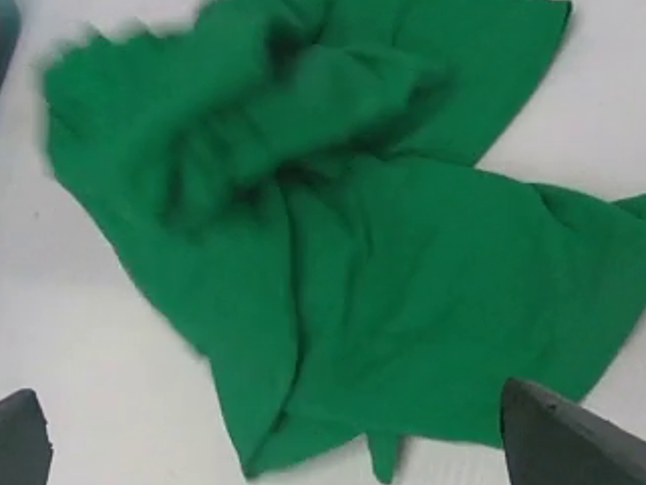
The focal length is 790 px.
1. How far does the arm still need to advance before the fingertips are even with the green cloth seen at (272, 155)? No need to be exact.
26cm.
